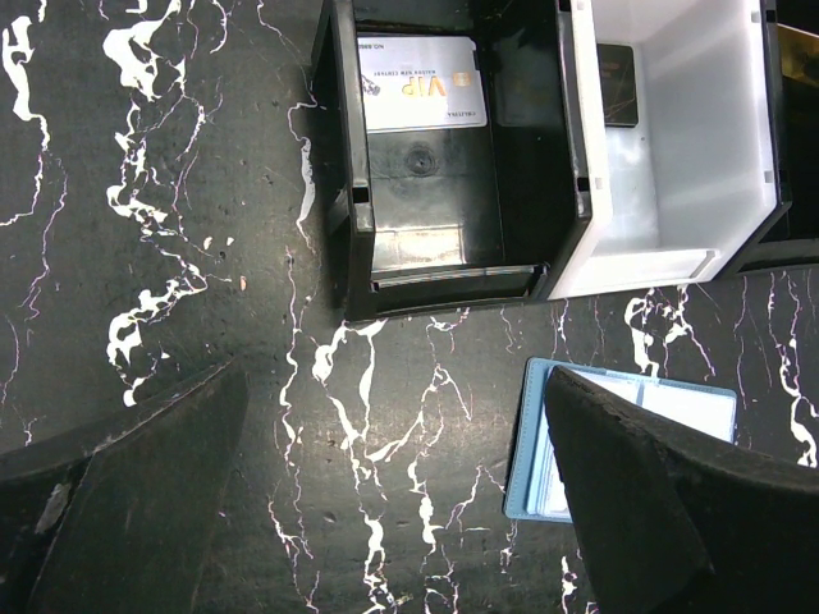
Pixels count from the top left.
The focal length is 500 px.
Exercise: find the lateral displacement from the fingertips to the silver-grey VIP card. [millimeters] -> 11 mm right, more or less.
How far forward, along the gripper's axis, is the silver-grey VIP card from the tips of the jaws (millimeters)? -> Roughly 218 mm ahead of the tips.
